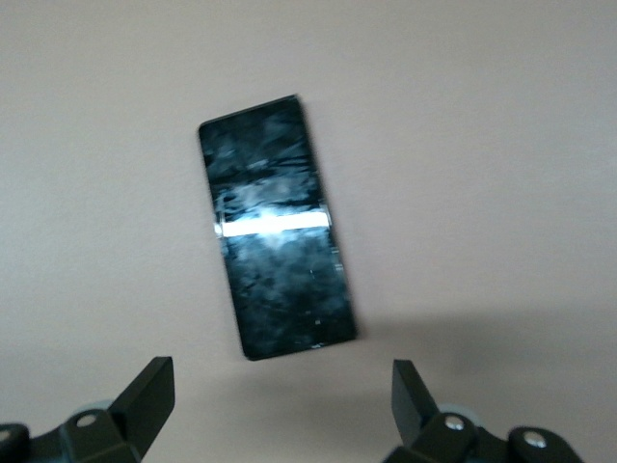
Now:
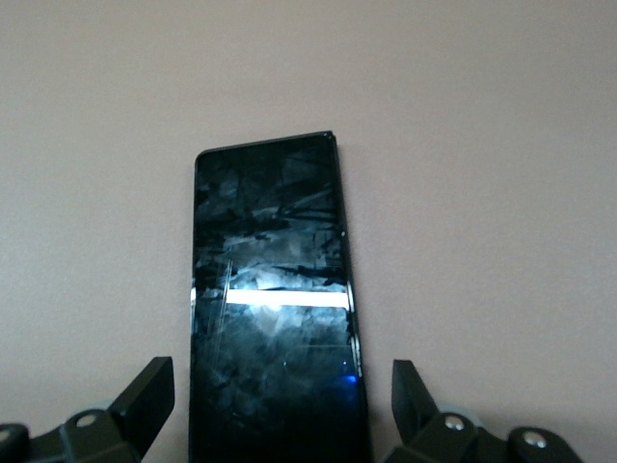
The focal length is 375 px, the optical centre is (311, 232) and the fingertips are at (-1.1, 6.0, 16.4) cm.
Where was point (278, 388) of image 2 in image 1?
[287, 280]
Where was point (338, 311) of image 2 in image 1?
[321, 226]
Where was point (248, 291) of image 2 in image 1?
[256, 221]
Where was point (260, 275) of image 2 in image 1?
[262, 210]
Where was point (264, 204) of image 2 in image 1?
[256, 158]
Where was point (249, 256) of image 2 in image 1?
[252, 198]
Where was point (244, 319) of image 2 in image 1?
[257, 241]
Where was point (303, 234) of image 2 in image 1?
[287, 177]
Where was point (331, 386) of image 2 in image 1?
[321, 275]
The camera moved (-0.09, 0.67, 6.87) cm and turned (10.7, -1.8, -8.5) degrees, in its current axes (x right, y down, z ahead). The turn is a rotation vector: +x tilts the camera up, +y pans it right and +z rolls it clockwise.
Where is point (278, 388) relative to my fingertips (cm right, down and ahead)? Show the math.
In image 1: (287, 280)
Lens distortion: small
Corrected for the turn = (287, 280) rotated by (-10.7, 1.8, 8.5) degrees = (286, 350)
Shift in y = 350 - 388 = -38 px
Pixels from centre = 350 - 232 = 118 px
Depth = (focal length × move down - pixels from centre × move ahead) / shift = (375 × 0.67 - 118 × 6.87) / (-38) = (251.25 - 810.66) / (-38) = -559.41 / (-38) = 14.7 cm
Right of the camera = (x - centre x) × depth / focal length = (278 - 311) × 14.7 / 375 = -1.3 cm
Down from the camera = (y - centre y) × depth / focal length = (388 - 232) × 14.7 / 375 = 6.1 cm
From the fingertips = (right, down, depth) - fingertips = (-1.3, 6.1, 14.7) - (-1.1, 6.0, 16.4) = (-0.2, 0.1, -1.7) cm
Would the fingertips close on that exact spot? yes
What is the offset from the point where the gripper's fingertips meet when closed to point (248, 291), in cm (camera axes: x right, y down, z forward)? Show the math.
In image 1: (256, 221)
Lens distortion: small, but the shift is too small to rely on once the turn is undone
Depth by eye ≈ 16.4 cm
Right of the camera = (x - centre x) × depth / focal length = (248 - 311) × 16.4 / 375 = -2.8 cm
Down from the camera = (y - centre y) × depth / focal length = (291 - 232) × 16.4 / 375 = 2.6 cm
From the fingertips = (right, down, depth) - fingertips = (-2.8, 2.6, 16.4) - (-1.1, 6.0, 16.4) = (-1.7, -3.4, 0.0) cm
Would the fingertips close on that exact spot? no
